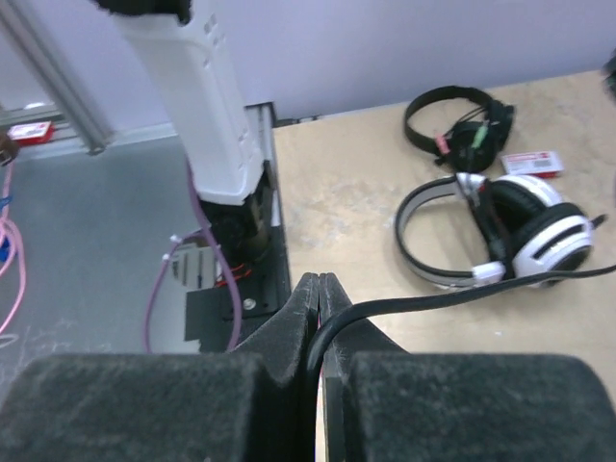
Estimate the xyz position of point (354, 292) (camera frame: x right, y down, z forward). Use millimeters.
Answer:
(58, 76, 519)

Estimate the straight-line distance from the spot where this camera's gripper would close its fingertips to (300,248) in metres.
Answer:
0.42

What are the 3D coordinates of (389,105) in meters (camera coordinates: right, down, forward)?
(0.147, -0.226, 0.752)

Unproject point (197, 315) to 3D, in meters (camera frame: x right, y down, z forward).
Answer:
(-0.136, 0.104, 0.519)

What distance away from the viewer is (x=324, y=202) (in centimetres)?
60.4

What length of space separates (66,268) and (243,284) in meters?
0.26

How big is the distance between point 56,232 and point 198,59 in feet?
1.52

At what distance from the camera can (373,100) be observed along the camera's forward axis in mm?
744

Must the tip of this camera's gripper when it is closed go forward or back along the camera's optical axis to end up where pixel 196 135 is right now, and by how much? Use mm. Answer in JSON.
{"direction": "forward", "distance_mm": 208}

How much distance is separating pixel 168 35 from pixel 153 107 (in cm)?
47.2

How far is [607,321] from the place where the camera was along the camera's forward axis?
451 mm

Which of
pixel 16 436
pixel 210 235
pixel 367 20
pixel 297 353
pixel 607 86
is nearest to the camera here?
pixel 16 436

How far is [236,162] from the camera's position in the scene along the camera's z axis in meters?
0.38

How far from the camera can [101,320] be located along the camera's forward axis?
534 mm

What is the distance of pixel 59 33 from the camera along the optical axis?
602 millimetres

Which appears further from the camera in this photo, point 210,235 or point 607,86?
point 210,235

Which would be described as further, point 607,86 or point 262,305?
point 262,305

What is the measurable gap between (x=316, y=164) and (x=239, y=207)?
255 mm

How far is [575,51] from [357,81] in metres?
0.38

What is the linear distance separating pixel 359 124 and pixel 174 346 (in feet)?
1.44

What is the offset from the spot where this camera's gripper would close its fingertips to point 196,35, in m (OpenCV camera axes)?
(-0.078, -0.148, 0.133)

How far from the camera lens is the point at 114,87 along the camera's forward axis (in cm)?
67.6

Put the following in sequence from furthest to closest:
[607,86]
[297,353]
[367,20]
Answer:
[367,20] > [607,86] > [297,353]

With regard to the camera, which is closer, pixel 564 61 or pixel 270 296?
pixel 270 296

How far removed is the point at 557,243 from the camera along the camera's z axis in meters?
0.42

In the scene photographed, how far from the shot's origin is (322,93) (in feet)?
2.38

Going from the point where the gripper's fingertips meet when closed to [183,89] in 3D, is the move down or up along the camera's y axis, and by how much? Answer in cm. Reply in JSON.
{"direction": "up", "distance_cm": 12.4}
